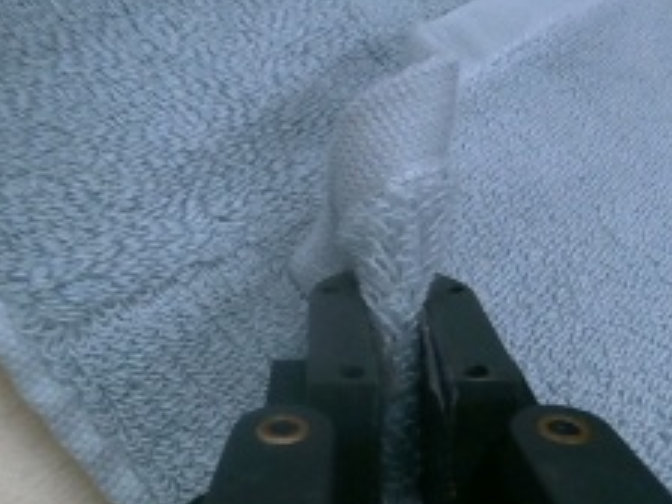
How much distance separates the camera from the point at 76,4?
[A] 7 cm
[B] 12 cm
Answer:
B
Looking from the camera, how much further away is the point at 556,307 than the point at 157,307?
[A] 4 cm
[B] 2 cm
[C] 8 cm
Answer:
A
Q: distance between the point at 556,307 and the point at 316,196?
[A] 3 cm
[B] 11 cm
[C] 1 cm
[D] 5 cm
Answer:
D
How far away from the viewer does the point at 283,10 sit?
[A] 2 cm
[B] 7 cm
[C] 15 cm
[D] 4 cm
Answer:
C
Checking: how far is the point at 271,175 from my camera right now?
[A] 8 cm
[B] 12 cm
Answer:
B
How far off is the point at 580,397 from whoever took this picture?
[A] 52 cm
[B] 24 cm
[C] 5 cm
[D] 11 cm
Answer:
D
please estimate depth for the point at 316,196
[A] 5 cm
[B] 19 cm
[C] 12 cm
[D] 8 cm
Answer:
C
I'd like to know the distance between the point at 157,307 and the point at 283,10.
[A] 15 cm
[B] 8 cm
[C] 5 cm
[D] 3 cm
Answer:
B
